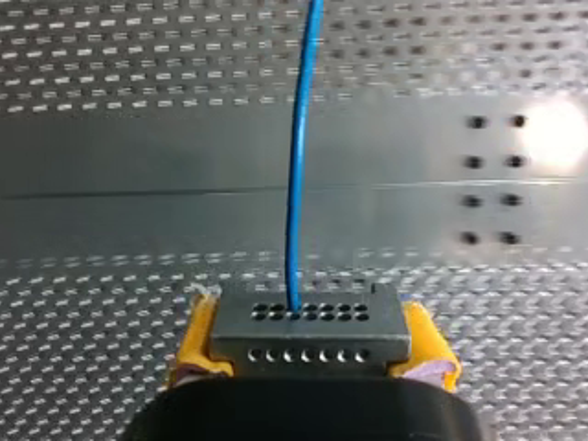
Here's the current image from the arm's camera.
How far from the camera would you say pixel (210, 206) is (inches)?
Pixel (210, 206) is at a depth of 17.6 in.

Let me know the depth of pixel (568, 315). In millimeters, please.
From the viewpoint of this photo, pixel (568, 315) is 446 mm away.

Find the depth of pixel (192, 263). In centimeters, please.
Pixel (192, 263) sits 45.7 cm from the camera.

